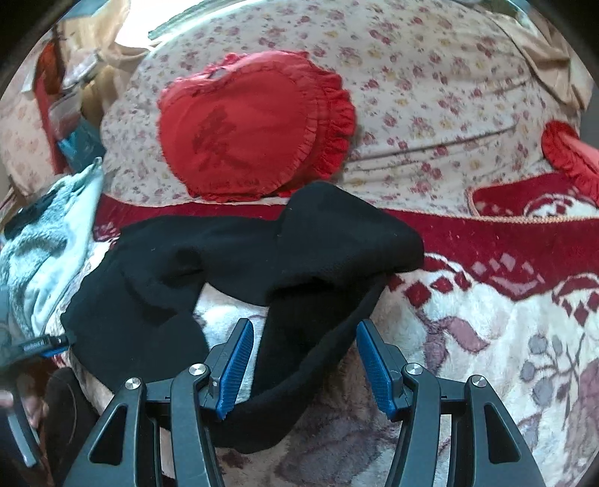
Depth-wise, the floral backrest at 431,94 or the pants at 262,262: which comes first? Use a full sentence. Weighing the floral backrest at 431,94 against the pants at 262,262 for camera distance, the nearer is the pants.
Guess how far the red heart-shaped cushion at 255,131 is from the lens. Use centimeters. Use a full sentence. The z-distance from the camera to the red heart-shaped cushion at 255,131 is 34.2 centimeters.
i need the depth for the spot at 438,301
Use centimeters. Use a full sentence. The estimated depth of the spot at 438,301 from the camera is 19.4 centimeters.
